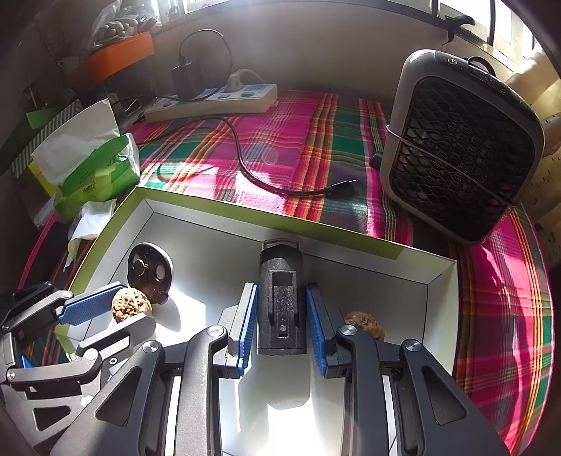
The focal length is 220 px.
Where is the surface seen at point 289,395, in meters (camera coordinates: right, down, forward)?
(0.006, 0.088, 0.096)

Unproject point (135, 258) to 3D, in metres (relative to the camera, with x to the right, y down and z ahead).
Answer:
(-0.101, 0.016, 0.128)

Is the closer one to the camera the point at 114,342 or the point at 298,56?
the point at 114,342

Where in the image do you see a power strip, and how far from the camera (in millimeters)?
[210, 102], 277 millimeters

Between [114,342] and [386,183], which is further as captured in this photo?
[386,183]

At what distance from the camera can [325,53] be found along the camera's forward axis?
0.30 metres

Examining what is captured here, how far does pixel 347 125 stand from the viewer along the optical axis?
0.25 m

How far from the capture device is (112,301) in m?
0.11

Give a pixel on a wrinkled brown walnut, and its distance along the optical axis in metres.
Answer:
(131,309), 0.103 metres

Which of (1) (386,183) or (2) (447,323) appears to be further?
(1) (386,183)

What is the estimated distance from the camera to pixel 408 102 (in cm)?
9.8

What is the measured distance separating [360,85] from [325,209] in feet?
1.12

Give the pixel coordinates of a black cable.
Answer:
(265, 185)

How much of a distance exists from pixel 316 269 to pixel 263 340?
58mm

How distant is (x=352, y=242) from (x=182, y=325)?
0.383 ft

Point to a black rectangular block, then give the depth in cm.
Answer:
(280, 309), 10.6 cm

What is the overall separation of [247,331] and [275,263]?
0.04 m

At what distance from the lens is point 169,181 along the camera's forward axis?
202 mm

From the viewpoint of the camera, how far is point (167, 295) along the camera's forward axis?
0.12 m

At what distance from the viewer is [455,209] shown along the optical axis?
0.380 ft

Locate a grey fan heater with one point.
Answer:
(459, 150)

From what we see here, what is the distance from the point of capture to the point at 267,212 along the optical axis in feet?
0.40
